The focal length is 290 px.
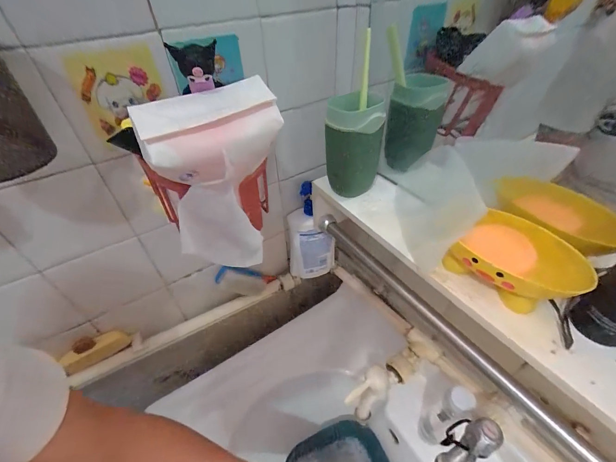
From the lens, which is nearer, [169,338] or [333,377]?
[169,338]

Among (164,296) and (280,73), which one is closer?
(164,296)

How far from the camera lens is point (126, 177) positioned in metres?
0.331

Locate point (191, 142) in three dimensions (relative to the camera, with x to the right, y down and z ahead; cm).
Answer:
(-8.3, -6.3, 21.0)

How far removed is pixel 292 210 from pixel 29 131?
36.1 cm

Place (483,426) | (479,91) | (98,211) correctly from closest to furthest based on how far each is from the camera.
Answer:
(483,426)
(98,211)
(479,91)

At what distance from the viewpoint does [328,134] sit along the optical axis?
0.340m

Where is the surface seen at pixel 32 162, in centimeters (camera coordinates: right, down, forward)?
(-22.8, -5.6, 24.2)

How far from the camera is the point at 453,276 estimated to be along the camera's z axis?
30.0 cm

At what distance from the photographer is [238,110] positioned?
221 mm

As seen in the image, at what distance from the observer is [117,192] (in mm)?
341

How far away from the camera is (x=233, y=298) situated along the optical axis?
0.535 m

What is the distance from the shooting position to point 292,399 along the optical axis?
22.27 inches

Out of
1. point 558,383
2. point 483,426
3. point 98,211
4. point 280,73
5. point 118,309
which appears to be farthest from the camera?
point 280,73

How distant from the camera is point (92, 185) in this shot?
1.079ft

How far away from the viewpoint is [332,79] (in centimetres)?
73.3

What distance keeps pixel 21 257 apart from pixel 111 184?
127 mm

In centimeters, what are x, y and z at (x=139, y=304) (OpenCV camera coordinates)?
(-25.3, 11.0, 44.1)

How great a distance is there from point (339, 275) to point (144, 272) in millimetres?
367

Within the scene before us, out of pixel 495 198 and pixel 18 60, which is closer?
pixel 18 60

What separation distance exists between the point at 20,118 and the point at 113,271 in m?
0.229

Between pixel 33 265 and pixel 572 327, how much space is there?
0.544m

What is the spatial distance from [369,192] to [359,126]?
10.3 centimetres
